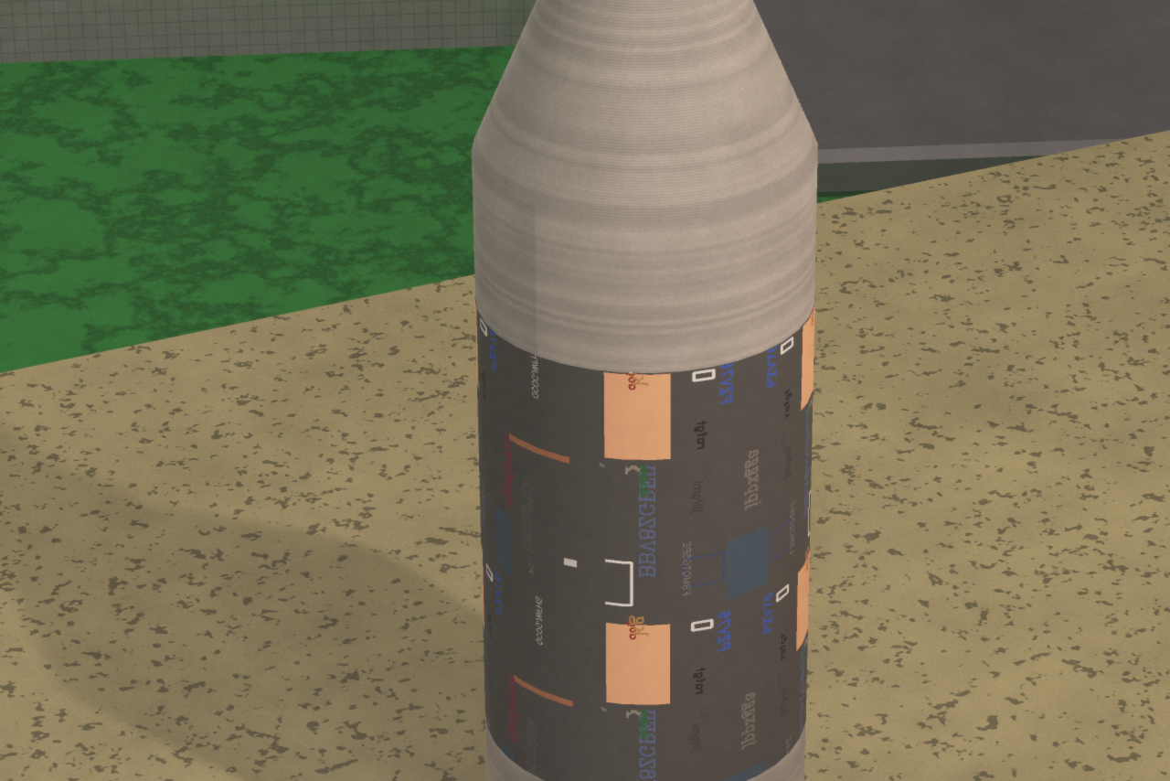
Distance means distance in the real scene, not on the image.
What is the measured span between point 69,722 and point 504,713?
0.480 ft

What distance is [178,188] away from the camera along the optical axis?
10.647ft

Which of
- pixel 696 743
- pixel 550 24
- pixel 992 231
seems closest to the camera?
pixel 550 24

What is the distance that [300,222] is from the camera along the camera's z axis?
10.447 ft

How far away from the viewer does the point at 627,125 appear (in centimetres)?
80.8

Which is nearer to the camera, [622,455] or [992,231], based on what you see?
[622,455]

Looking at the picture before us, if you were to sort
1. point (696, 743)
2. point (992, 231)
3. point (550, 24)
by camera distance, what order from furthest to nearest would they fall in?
point (992, 231) > point (696, 743) > point (550, 24)

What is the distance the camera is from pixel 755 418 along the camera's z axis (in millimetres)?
841

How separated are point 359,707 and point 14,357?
2.027m

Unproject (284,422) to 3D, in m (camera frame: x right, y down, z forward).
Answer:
(-0.088, 0.009, 1.124)

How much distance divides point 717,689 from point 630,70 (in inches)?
5.86

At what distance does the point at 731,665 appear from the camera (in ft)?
2.843

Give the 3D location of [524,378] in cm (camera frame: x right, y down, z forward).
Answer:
(-1.3, -0.3, 83.9)

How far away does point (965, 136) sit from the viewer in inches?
86.83

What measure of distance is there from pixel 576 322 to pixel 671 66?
0.195 ft

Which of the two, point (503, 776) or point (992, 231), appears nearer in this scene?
point (503, 776)

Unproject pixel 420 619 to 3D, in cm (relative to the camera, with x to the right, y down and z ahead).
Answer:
(-4.4, 6.1, 102.5)

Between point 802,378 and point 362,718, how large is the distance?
0.189 metres

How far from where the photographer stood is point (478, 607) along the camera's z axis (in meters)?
1.031

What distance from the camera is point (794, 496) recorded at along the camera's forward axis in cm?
86.3

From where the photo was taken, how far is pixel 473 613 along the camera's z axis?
102.8 cm

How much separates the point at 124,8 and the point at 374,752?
256.6cm
